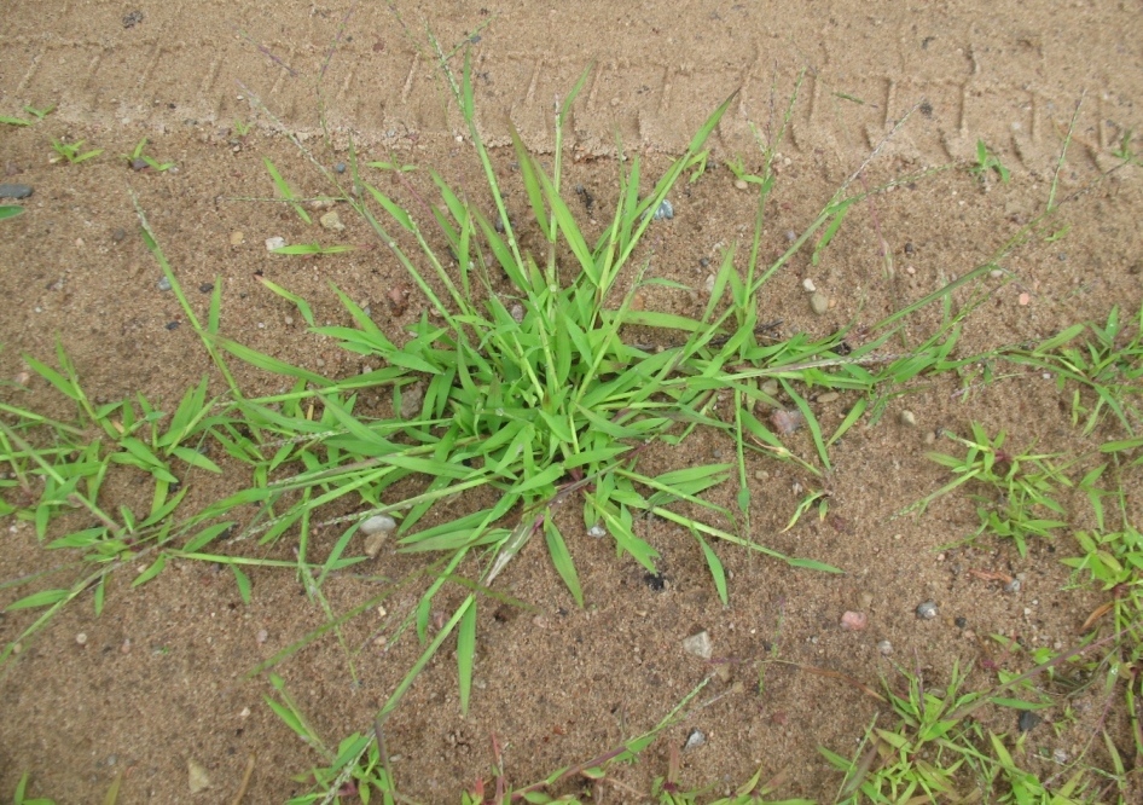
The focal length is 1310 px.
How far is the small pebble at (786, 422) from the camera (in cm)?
78.5
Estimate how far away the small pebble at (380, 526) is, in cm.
75.6
